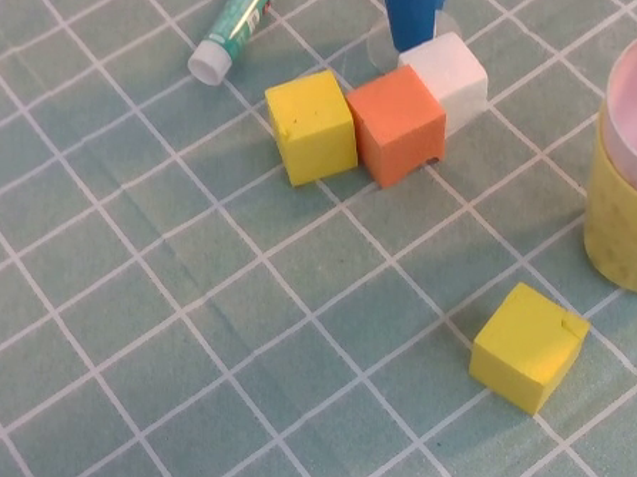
The physical width of the orange cube seen at column 399, row 120 comes out to four centimetres.
